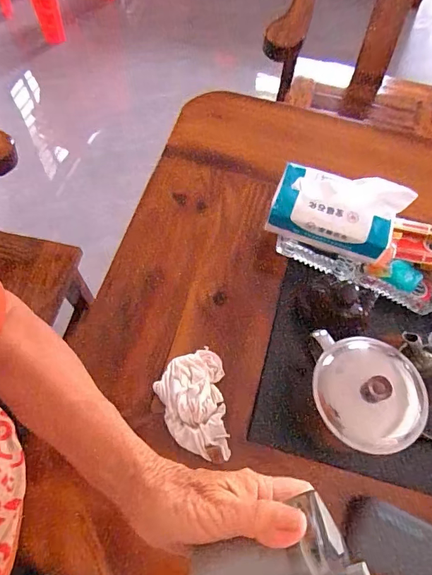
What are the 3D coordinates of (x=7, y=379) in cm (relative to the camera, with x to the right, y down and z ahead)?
(-16.0, 7.0, 31.5)

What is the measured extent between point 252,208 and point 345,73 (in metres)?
1.107

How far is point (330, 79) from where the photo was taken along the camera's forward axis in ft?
4.973

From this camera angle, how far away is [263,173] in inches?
27.26

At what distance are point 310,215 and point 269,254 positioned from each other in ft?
0.320

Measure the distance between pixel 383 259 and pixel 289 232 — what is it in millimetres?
139

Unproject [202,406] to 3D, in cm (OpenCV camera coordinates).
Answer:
(-1.6, 14.2, 49.5)

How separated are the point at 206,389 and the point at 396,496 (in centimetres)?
25.1

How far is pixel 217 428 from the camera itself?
0.493 m

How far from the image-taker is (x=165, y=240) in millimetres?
642

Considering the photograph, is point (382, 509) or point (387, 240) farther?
point (387, 240)

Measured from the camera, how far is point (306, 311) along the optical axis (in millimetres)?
563

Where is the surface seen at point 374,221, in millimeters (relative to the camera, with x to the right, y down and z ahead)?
(209, -87, 543)

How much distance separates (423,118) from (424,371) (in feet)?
3.476

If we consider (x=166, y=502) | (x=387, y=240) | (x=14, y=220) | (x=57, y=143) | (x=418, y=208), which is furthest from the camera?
(x=57, y=143)

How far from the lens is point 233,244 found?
634 mm

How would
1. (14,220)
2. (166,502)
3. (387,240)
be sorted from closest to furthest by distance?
(166,502), (387,240), (14,220)

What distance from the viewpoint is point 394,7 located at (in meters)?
1.261

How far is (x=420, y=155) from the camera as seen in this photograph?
69.8 centimetres

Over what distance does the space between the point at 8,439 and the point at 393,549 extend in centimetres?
42.5

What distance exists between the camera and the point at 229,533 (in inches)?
9.59

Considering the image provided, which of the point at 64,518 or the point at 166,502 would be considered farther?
the point at 64,518
